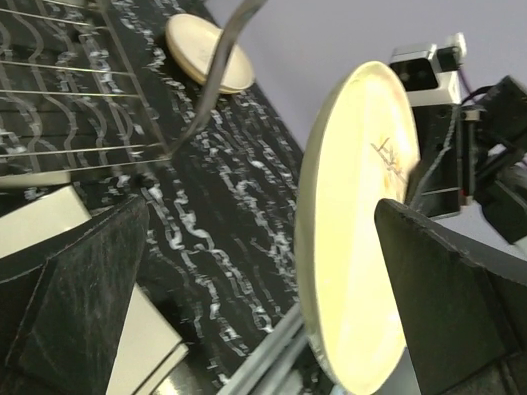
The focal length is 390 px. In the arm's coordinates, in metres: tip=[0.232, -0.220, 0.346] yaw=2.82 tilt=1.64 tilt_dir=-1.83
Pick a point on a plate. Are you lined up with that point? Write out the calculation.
Plate: pixel (353, 235)
Going straight down, the gripper lands at: (1, 393)
Offset right in the image ≈ 0.090 m
Offset up in the image ≈ 0.042 m
Image right, in the arm's axes = (cos(yaw), sin(yaw)) = (cos(2.82), sin(2.82)) = (-0.949, 0.316)
Image up, in the arm's axes = (-sin(yaw), cos(yaw)) = (-0.316, -0.949)
Move = offset right × image right + offset up × image up = 0.090 × (-0.949, 0.316) + 0.042 × (-0.316, -0.949) = (-0.099, -0.011) m
New position = tip + move = (0.232, -0.220) + (-0.099, -0.011) = (0.133, -0.231) m
Distance to move = √((-0.099)² + (-0.011)²) = 0.100 m
Lined up (within 0.02 m)? 0.100 ≥ 0.02, so no
